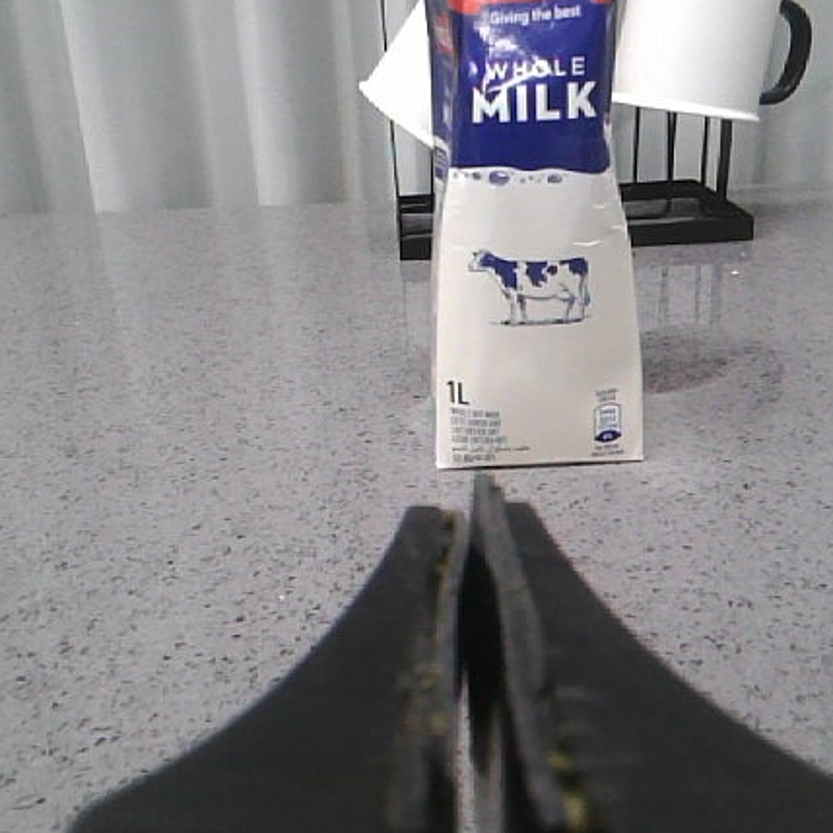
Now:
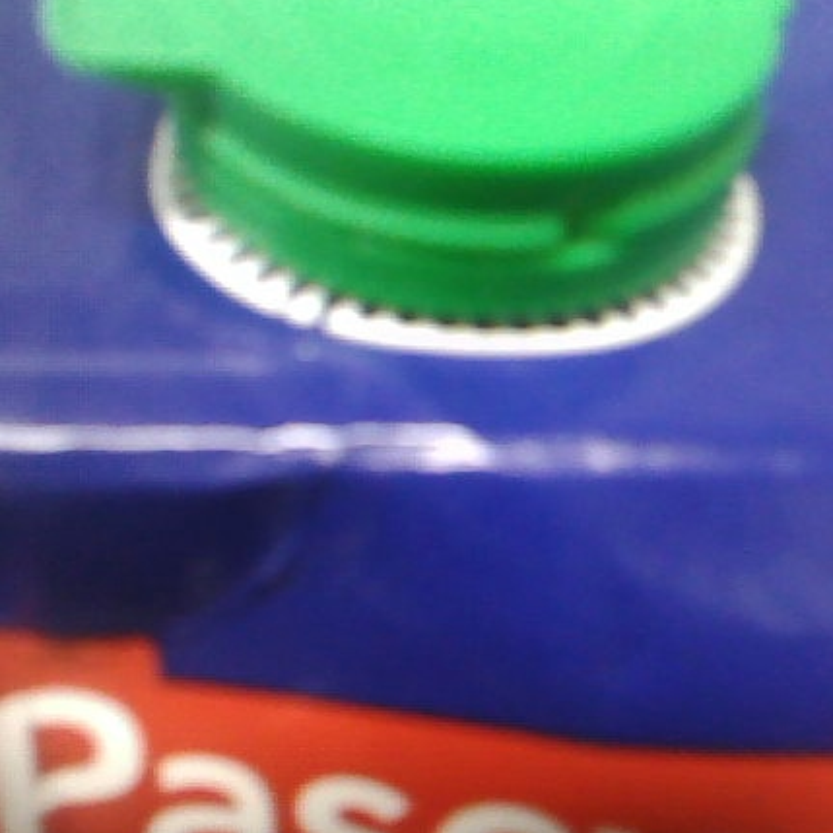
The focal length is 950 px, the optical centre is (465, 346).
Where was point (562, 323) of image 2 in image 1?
out of view
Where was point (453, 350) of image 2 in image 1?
out of view
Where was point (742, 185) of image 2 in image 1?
out of view
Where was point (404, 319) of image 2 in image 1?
out of view
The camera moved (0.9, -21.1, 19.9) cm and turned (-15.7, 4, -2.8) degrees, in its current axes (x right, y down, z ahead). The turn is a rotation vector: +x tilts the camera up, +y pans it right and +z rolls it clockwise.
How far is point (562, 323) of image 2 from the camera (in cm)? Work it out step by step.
Match in image 1: out of view, so can't triangulate
Depth by eye ≈ 5.5 cm
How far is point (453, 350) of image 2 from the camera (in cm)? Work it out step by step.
Match in image 1: out of view, so can't triangulate
Depth by eye ≈ 5.4 cm
